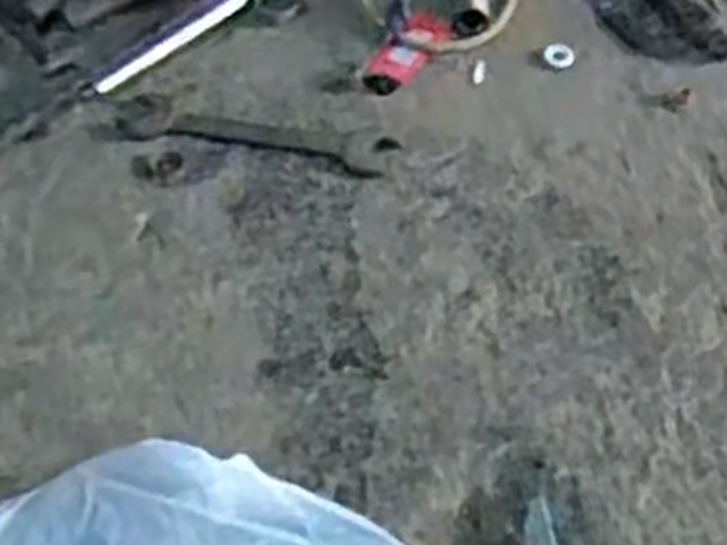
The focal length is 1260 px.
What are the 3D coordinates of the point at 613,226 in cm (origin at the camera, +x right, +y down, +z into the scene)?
(13.8, -2.6, 69.0)

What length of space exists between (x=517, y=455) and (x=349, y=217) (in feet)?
0.549

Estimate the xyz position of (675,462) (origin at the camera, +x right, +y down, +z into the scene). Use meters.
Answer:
(0.153, 0.093, 0.608)

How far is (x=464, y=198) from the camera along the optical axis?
0.704m

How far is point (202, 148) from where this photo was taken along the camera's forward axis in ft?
2.398

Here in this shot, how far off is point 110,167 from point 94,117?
38 millimetres

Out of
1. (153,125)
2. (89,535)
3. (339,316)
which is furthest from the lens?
(153,125)

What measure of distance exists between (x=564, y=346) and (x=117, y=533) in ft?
0.783

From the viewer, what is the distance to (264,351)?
0.657 meters

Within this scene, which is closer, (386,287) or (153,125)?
(386,287)

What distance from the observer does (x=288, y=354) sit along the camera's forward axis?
65.5cm

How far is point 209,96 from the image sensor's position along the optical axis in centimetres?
75.1

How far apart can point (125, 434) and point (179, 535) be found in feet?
0.256

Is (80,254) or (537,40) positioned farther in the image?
(537,40)

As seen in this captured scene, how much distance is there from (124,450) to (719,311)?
311mm

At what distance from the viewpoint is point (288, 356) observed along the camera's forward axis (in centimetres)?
65.4

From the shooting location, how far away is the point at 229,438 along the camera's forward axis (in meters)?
0.628

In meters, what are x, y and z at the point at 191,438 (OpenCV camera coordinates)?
(-0.083, 0.081, 0.628)

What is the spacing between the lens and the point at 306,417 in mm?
633

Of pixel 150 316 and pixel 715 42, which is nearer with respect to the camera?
pixel 150 316

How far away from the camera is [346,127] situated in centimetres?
73.3

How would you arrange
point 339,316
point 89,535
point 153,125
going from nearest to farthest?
point 89,535
point 339,316
point 153,125

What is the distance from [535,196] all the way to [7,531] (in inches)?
12.73
